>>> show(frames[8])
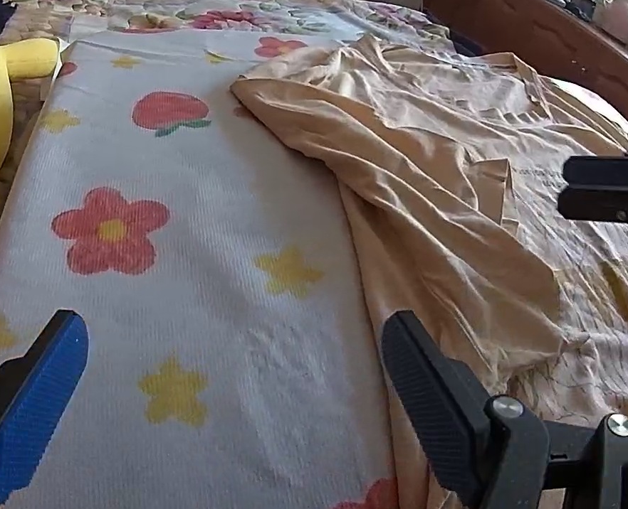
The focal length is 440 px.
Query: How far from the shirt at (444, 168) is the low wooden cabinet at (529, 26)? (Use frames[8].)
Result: ~1721 mm
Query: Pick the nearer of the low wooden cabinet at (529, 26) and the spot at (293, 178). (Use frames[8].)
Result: The spot at (293, 178)
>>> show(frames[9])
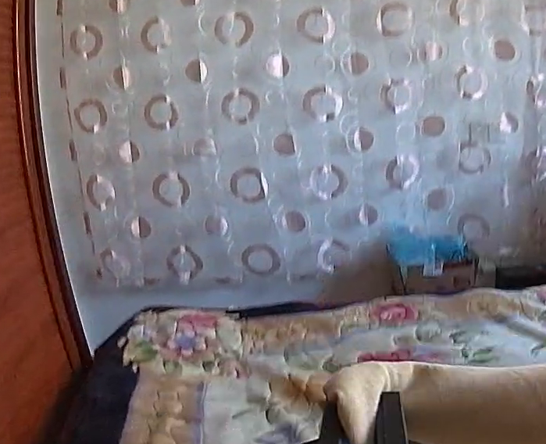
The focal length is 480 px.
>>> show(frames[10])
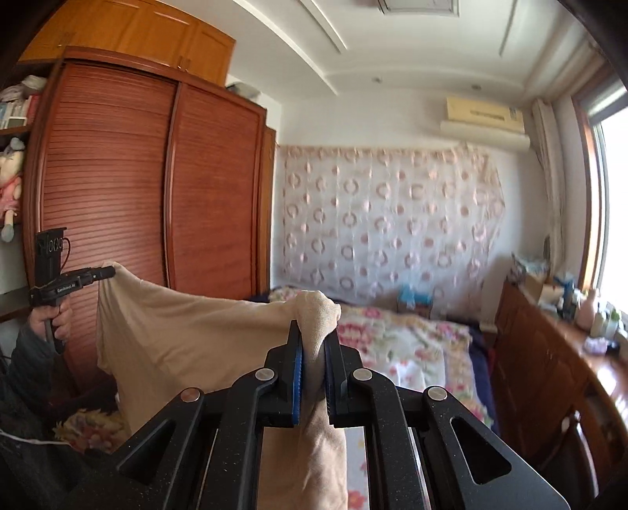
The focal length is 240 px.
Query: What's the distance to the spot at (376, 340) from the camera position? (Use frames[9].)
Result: ~1136 mm
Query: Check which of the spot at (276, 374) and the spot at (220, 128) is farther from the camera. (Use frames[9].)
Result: The spot at (220, 128)
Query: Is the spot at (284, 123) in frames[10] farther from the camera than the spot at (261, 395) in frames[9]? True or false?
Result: True
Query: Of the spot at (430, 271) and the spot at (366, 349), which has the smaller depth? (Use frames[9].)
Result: The spot at (366, 349)
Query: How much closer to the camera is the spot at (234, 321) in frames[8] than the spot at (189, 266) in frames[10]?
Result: 1065 mm
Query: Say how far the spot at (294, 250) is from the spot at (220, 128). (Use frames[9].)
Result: ~581 mm
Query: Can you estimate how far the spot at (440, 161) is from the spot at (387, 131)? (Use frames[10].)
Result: ~599 mm
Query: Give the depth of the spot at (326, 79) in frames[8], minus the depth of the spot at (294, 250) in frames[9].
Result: -1685 mm
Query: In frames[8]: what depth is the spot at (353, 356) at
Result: ~174 mm
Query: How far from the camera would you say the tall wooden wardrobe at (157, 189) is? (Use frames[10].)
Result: ~994 mm
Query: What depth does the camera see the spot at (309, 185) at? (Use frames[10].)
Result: ~2412 mm
